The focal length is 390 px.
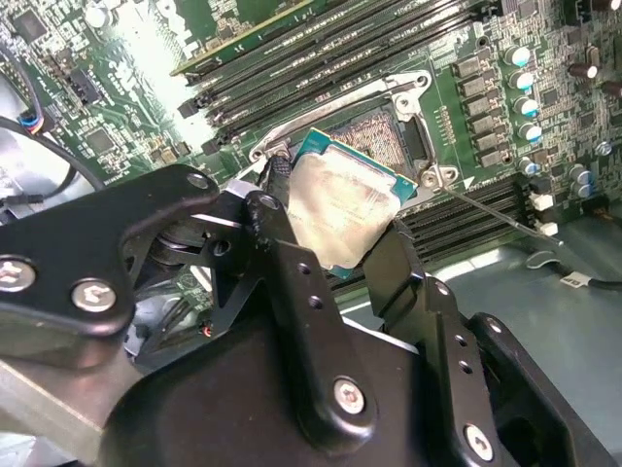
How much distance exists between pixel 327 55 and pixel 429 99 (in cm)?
5.7

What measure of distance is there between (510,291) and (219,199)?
0.607ft

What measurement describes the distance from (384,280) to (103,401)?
3.86 inches

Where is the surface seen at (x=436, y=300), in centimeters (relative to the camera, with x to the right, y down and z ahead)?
(3.7, 2.0, 11.2)

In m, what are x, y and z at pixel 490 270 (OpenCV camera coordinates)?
(0.114, 0.025, 0.241)

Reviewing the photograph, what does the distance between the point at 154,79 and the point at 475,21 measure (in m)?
0.16

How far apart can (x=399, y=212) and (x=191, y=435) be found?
19.7 centimetres

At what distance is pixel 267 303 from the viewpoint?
3.47 inches

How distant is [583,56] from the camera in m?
0.19

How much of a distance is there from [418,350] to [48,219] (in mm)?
85

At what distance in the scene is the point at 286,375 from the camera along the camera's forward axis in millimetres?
68

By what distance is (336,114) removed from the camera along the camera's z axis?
20.0 centimetres

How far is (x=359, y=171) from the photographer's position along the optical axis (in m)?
0.14

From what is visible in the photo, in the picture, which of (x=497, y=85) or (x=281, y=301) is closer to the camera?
(x=281, y=301)

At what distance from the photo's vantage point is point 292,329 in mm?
71

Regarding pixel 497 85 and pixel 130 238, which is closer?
pixel 130 238

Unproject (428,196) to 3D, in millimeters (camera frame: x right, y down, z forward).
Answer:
(69, -21, 225)

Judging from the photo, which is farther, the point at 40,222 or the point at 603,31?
the point at 603,31

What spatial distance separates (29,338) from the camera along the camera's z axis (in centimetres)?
5.3

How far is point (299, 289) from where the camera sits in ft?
0.26

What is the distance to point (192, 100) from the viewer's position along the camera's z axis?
18.4cm

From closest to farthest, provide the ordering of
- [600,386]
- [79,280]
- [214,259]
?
[79,280] → [214,259] → [600,386]

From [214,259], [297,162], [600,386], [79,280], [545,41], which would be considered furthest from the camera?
[545,41]
